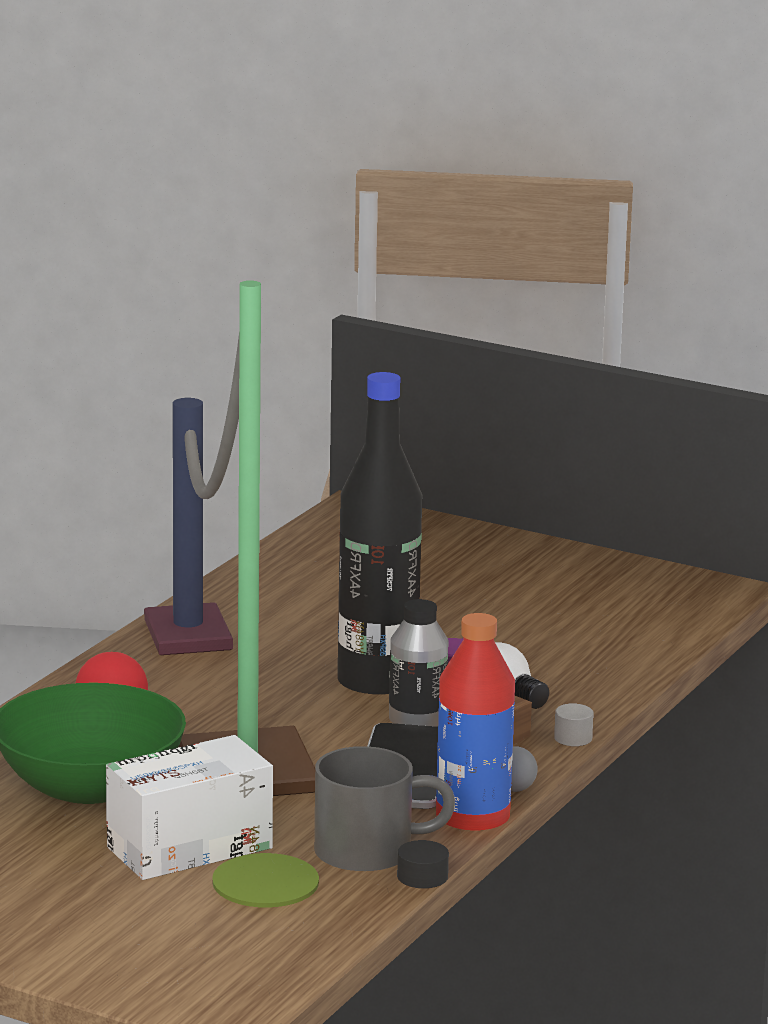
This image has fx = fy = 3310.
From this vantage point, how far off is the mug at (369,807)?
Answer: 2.75 meters
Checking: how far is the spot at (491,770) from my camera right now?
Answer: 2.82 meters
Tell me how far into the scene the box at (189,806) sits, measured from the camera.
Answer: 2.74 meters
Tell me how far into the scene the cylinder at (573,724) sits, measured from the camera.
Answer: 2.99 meters
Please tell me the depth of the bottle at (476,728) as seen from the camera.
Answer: 2.81 meters
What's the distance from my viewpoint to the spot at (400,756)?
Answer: 2.80 meters
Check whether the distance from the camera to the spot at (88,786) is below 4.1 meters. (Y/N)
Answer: Y
